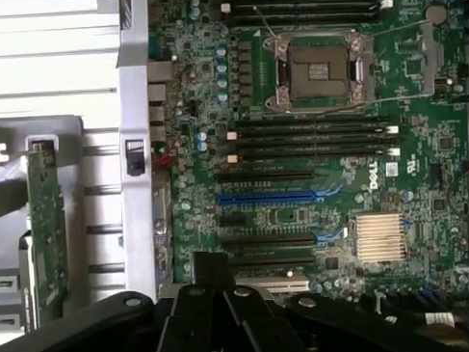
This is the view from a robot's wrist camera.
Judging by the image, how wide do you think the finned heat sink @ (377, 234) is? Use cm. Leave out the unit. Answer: 4.5
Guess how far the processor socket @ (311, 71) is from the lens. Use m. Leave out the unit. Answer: 0.356
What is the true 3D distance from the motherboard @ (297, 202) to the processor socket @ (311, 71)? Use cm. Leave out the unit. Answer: 12.4
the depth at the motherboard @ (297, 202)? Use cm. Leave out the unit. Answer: 36.0
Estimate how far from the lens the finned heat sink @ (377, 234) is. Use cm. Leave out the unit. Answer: 35.0
